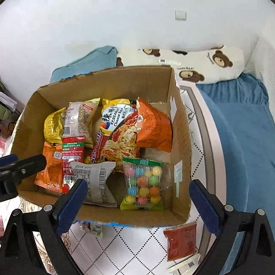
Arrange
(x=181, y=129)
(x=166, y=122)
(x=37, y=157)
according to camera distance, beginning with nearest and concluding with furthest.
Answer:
(x=37, y=157), (x=181, y=129), (x=166, y=122)

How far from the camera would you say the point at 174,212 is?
6.49 inches

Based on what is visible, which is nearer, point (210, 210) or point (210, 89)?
point (210, 210)

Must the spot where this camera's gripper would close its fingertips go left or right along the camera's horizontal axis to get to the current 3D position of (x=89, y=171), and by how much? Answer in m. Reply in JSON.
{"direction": "left", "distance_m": 0.079}

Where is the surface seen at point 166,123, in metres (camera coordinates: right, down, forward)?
(0.050, -0.025, 0.226)

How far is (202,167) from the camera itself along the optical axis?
8.85 inches

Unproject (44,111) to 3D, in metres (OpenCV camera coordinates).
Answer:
(-0.248, -0.072, 0.280)

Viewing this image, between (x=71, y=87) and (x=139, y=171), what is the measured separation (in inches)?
9.11

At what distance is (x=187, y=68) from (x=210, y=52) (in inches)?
9.32

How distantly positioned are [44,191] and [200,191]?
12.28 inches

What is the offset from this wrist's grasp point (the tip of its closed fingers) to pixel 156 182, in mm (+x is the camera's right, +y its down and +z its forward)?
(27, 30, 69)

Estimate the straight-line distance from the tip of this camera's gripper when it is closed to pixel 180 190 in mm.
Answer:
72

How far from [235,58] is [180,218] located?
1052 mm

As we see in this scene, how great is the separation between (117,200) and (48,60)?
1.356 m

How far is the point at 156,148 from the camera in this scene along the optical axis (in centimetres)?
22.6

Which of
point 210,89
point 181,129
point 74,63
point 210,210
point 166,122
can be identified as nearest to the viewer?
point 210,210

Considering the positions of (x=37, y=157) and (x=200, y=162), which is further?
(x=200, y=162)

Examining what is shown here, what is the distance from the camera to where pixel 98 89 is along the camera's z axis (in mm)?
264

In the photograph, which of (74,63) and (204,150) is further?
(74,63)

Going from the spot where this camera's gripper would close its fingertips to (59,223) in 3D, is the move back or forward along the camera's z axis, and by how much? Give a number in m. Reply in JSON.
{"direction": "back", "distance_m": 0.073}

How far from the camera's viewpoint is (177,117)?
201 mm

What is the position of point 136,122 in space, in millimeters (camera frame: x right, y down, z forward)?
(-1, -27, 240)

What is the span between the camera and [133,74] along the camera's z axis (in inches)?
9.05

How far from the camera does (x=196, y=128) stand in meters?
0.265

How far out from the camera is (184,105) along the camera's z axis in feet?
0.563

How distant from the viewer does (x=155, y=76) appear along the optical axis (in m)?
0.232

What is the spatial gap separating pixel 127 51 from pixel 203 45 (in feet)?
1.953
